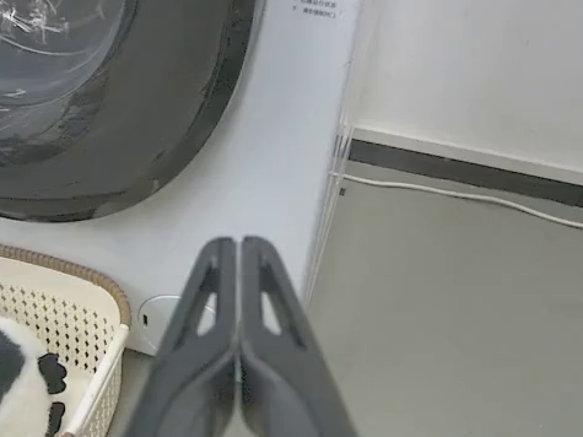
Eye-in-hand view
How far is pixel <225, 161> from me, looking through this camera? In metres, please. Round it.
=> Approx. 0.48m.
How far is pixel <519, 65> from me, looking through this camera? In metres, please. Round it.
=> Approx. 0.93m.
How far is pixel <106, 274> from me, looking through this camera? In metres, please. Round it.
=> Approx. 0.60m.
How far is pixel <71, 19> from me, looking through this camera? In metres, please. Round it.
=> Approx. 0.48m.
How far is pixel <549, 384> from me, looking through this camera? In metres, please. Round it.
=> Approx. 0.76m.
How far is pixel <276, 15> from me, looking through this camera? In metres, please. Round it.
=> Approx. 0.40m.
